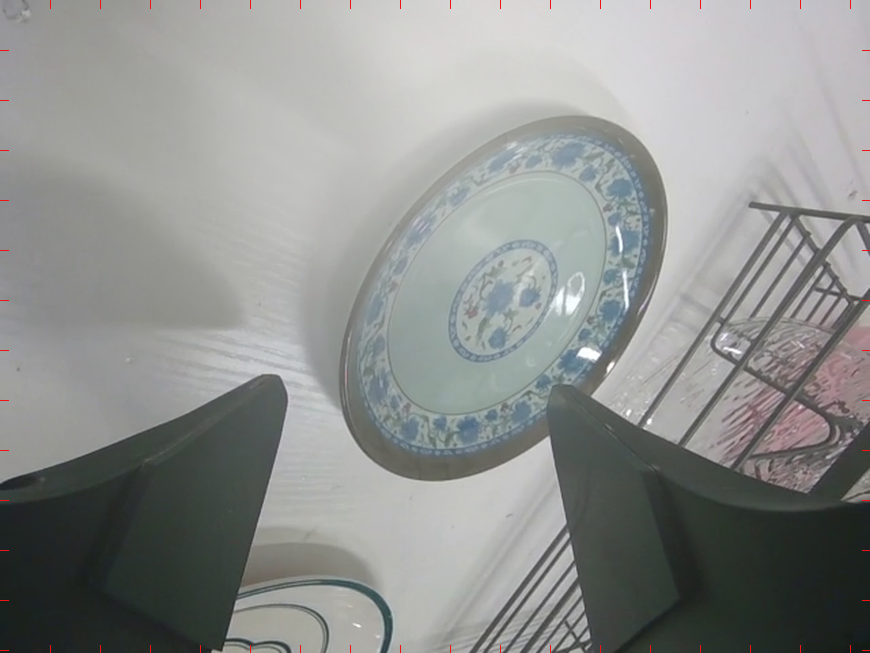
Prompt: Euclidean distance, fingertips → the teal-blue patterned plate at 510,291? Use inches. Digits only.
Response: 3

